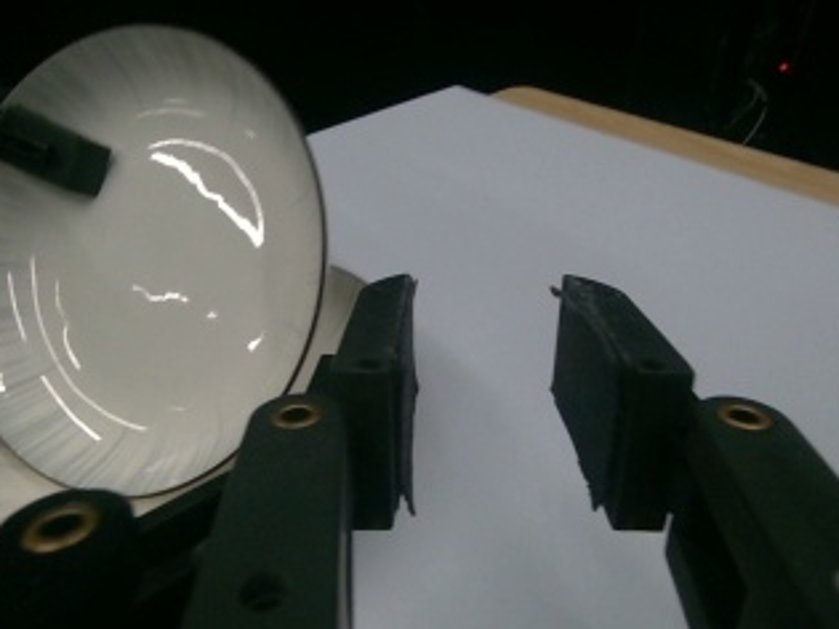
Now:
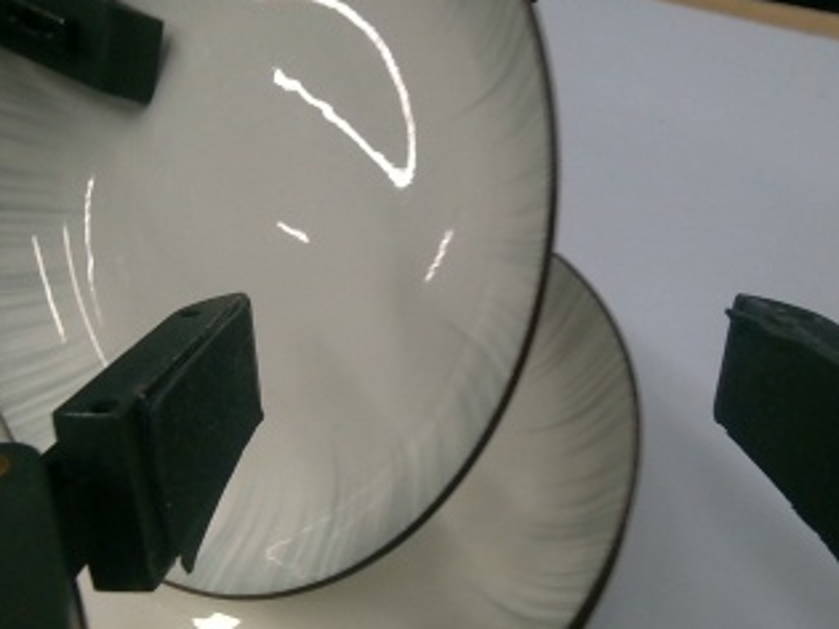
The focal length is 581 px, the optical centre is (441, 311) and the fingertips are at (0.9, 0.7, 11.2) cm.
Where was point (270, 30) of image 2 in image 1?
[177, 156]
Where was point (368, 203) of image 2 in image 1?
[239, 255]
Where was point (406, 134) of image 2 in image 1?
[257, 216]
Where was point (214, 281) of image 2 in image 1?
[138, 306]
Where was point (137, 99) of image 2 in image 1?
[89, 194]
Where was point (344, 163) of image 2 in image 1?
[226, 232]
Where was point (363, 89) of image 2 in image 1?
[235, 192]
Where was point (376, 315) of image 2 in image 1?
[242, 316]
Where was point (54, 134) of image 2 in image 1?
[27, 215]
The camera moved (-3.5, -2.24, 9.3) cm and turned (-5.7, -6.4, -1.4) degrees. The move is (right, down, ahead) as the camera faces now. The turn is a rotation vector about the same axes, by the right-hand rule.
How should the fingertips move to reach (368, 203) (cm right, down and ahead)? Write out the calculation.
Match in image 1: (239, 255)
Lens distortion: small
Without the rotation = (239, 255) rotated by (5.7, 6.4, 1.4) degrees = (309, 194)
Parallax in x = 309 − 368 = -59 px
Pixels from centre = 309 − 441 = -132 px
Depth = (focal length × move right − pixels from centre × move ahead) ÷ parallax = (581 × (-3.5) − (-132) × 9.3) ÷ (-59) = (-2033.5 − (-1227.6)) ÷ (-59) = -805.9 ÷ (-59) = 13.7 cm
Right of the camera = (x − centre x) × depth ÷ focal length = (368 − 441) × 13.7 ÷ 581 = -1.7 cm
Down from the camera = (y − centre y) × depth ÷ focal length = (203 − 311) × 13.7 ÷ 581 = -2.5 cm
Offset = (right, down, depth) − fingertips = (-1.7, -2.5, 13.7) − (0.9, 0.7, 11.2) = (-2.6, -3.2, 2.5) cm
Between the fingers? no
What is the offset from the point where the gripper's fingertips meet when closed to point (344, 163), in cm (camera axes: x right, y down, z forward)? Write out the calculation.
Match in image 1: (226, 232)
Lens distortion: small
Without the rotation = (226, 232) rotated by (5.7, 6.4, 1.4) degrees = (297, 171)
Parallax in x = 297 − 344 = -47 px
Pixels from centre = 297 − 441 = -144 px
Depth = (focal length × move right − pixels from centre × move ahead) ÷ parallax = (581 × (-3.5) − (-144) × 9.3) ÷ (-47) = (-2033.5 − (-1339.2)) ÷ (-47) = -694.3 ÷ (-47) = 14.8 cm
Right of the camera = (x − centre x) × depth ÷ focal length = (344 − 441) × 14.8 ÷ 581 = -2.5 cm
Down from the camera = (y − centre y) × depth ÷ focal length = (163 − 311) × 14.8 ÷ 581 = -3.8 cm
Offset = (right, down, depth) − fingertips = (-2.5, -3.8, 14.8) − (0.9, 0.7, 11.2) = (-3.4, -4.5, 3.6) cm
Between the fingers? no
